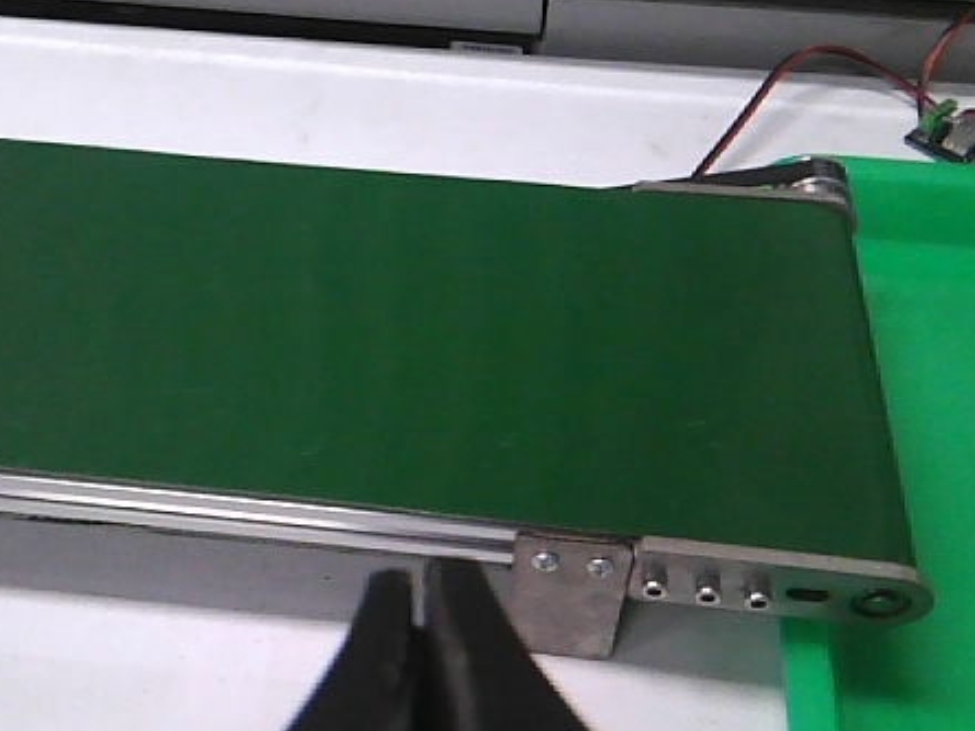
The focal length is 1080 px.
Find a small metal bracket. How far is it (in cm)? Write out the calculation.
Location: (567, 578)
Endpoints: (513, 591), (622, 600)
Size in pixels = sqrt((622 - 513)**2 + (600 - 591)**2) = 109 px
Actual size ~ 3.2 cm
Depth = focal length * actual size / size in pixels = 1080 * 3.2 / 109 = 31.7 cm
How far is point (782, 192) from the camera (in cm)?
39.3
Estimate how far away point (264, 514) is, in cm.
31.1
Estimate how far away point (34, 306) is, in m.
0.36
